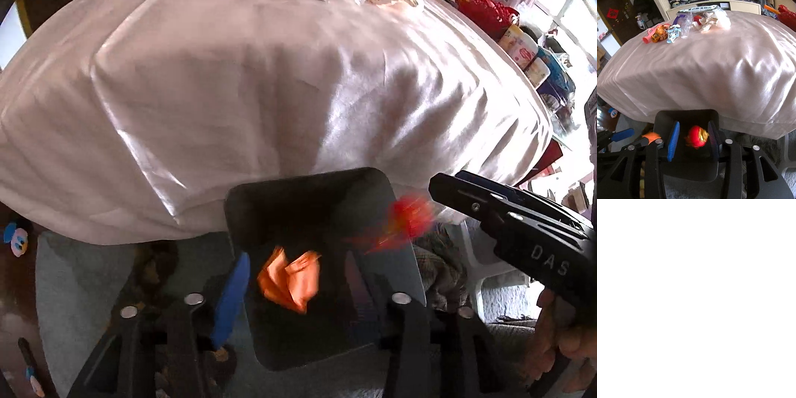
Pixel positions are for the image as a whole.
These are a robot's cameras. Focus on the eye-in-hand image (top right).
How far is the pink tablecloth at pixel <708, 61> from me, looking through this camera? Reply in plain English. Seen from the camera, the pink tablecloth at pixel <708, 61> lies at a depth of 11.7cm.
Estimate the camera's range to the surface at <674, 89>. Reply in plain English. Looking through the camera, the surface at <674, 89> is about 17.7cm away.
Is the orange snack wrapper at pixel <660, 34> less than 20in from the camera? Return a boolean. True
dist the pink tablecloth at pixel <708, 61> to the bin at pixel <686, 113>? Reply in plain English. Going straight from the pink tablecloth at pixel <708, 61> to the bin at pixel <686, 113> covers 17.3cm.
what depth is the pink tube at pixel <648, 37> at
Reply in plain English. The range from the camera to the pink tube at pixel <648, 37> is 22.8cm.
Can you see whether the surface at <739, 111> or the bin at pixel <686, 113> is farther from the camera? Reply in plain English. Depth comparison of the surface at <739, 111> and the bin at pixel <686, 113>: the farther is the bin at pixel <686, 113>.
